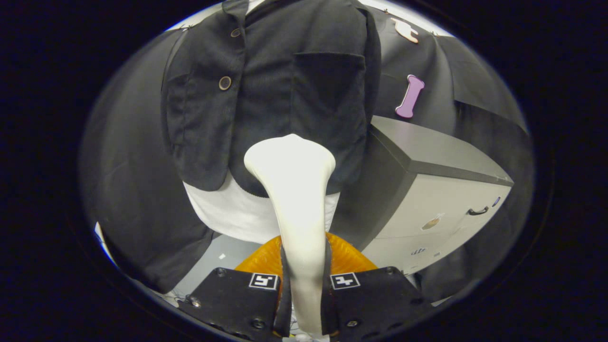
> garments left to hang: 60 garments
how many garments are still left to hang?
there are 60 garments left to hang.
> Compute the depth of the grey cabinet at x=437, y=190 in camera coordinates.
About 0.15 m
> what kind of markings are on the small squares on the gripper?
black and white blocky patterns
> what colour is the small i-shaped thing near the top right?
it's a light purple.
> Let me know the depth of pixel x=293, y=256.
About 0.10 m
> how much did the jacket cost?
i can't tell its price from a photo.
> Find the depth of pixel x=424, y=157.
About 0.13 m
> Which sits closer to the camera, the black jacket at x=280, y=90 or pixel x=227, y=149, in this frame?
The black jacket at x=280, y=90
